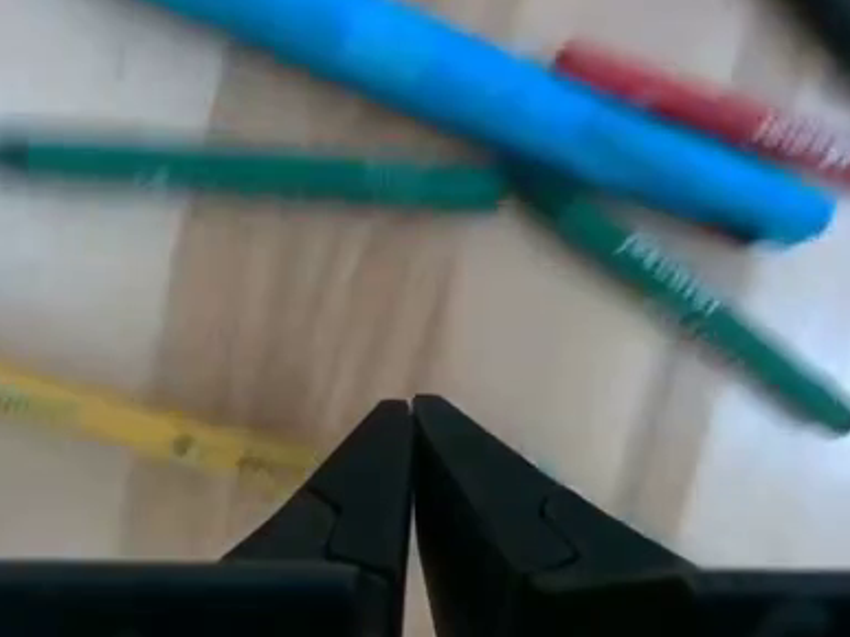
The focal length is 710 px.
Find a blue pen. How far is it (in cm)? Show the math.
Location: (367, 40)
Edge pixels: (428, 119), (464, 34)
Size in the image = sqrt((464 - 428)**2 + (119 - 34)**2) = 92 px
True size ~ 1.4 cm
Depth = focal length * true size / size in the image = 710 * 1.4 / 92 = 10.8 cm
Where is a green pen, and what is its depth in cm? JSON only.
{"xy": [631, 255], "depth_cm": 12.7}
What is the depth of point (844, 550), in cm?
14.8
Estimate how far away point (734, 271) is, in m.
0.136
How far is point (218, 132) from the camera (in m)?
0.114
